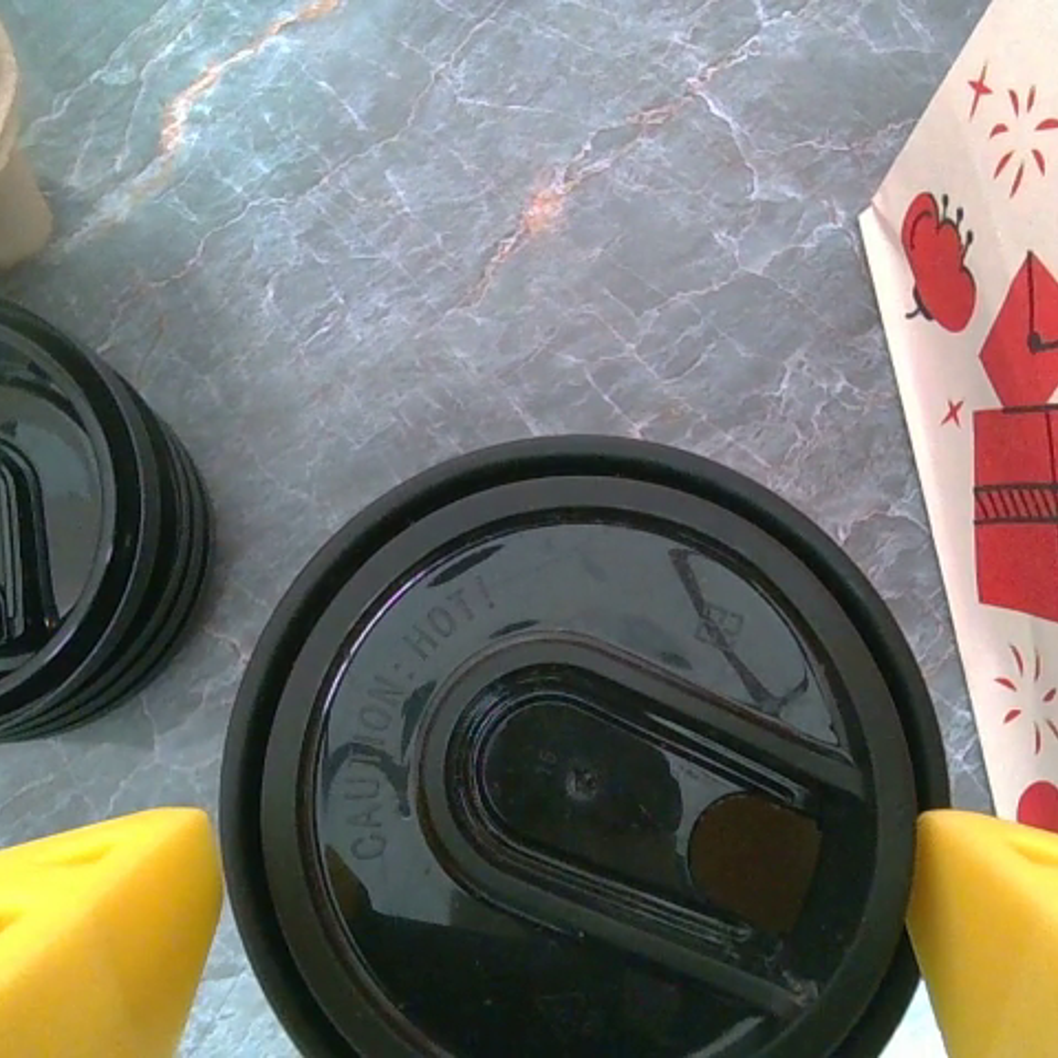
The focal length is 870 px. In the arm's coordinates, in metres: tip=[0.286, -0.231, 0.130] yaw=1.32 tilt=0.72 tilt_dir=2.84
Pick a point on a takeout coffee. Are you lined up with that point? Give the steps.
Takeout coffee: pixel (583, 750)
Where the gripper would land if lowered straight down: (559, 848)
Offset right in the picture ≈ 0.002 m
Offset up in the picture ≈ 0.011 m
Picture right, in the arm's axes = (cos(yaw), sin(yaw)) = (cos(1.32), sin(1.32)) = (0.248, 0.969)
Picture up, in the arm's axes = (-sin(yaw), cos(yaw)) = (-0.969, 0.248)
Move = offset right · picture right + offset up · picture up = 0.002 · (0.248, 0.969) + 0.011 · (-0.969, 0.248) = (-0.010, 0.005) m
Target = tip + move = (0.286, -0.231) + (-0.010, 0.005) = (0.276, -0.226) m
Length of the move = √((-0.010)² + 0.005²) = 0.011 m
Lined up (within 0.02 m)? 0.011 < 0.02, so yes
